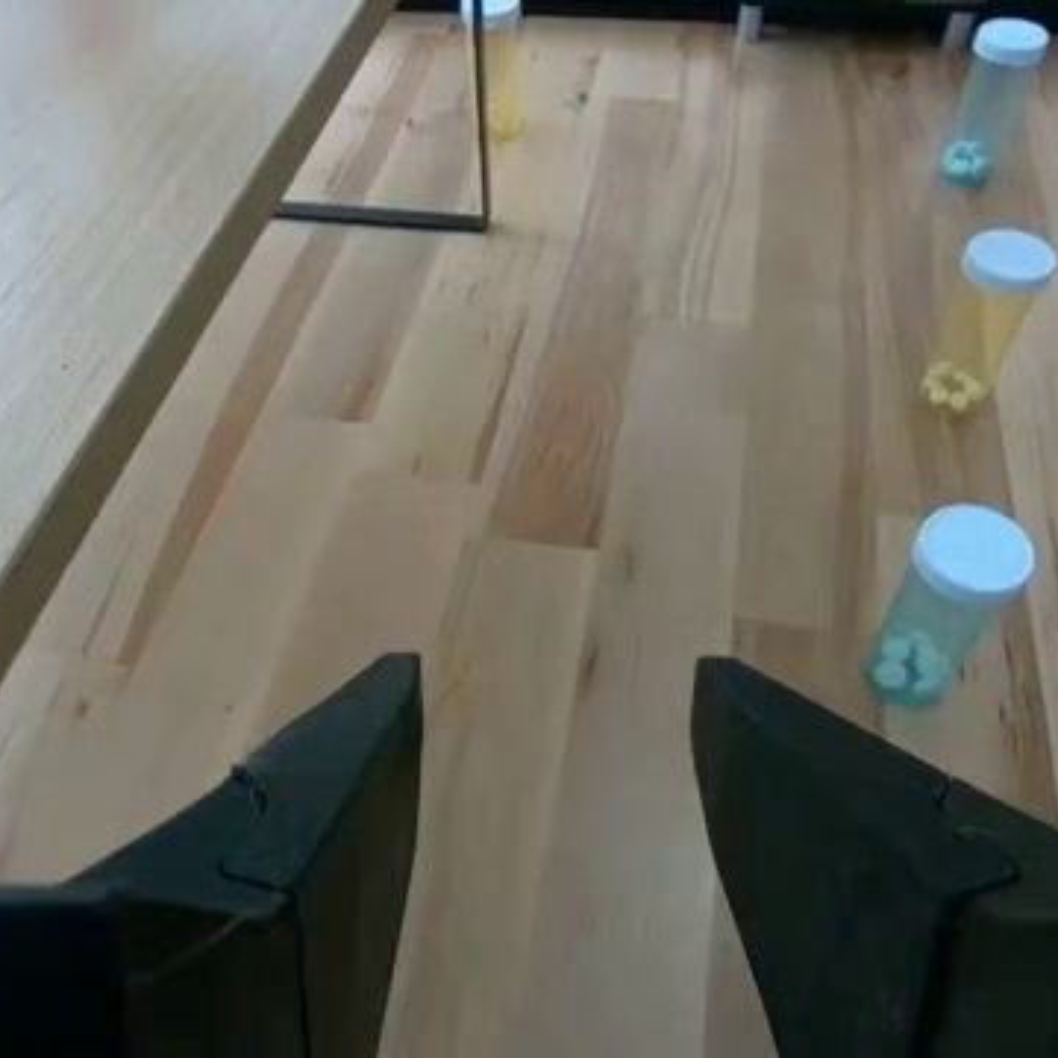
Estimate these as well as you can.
To centre the white cap near (974, 553) in a zoomed-in view, which direction should the view window pan, right or left?
(A) right (B) left
(A)
A scanner reads this picture one horizontal line at a time, beginning with the bottom line. Which of the yellow bottle near (1006, 263) or the white cap near (974, 553) does it reach first?
(A) the white cap (B) the yellow bottle
(A)
Suppose a camera move to centre the white cap near (974, 553) is too small. Which side of centre will the white cap near (974, 553) still be on, left or right?
(A) left (B) right
(B)
